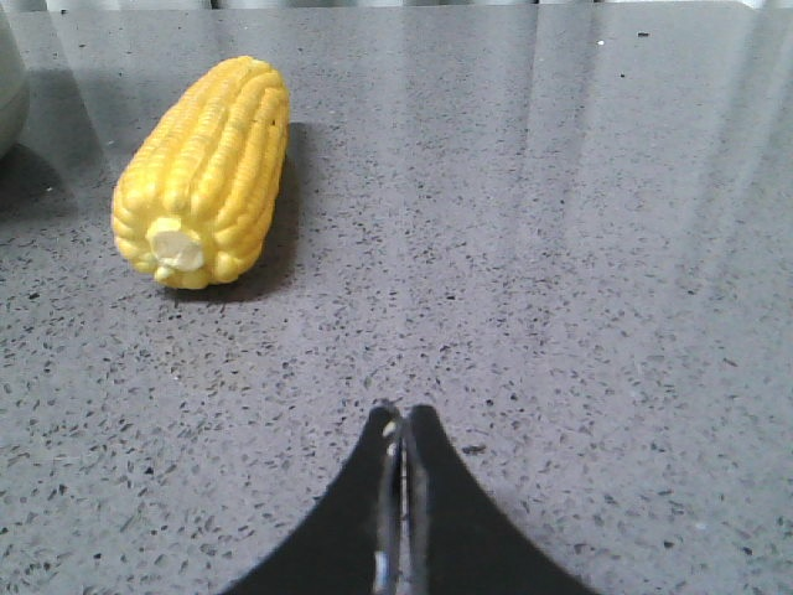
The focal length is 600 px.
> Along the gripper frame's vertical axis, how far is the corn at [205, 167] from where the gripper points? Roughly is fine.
up: 4 centimeters
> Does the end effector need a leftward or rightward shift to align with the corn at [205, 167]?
left
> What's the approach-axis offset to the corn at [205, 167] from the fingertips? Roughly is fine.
about 10 centimeters
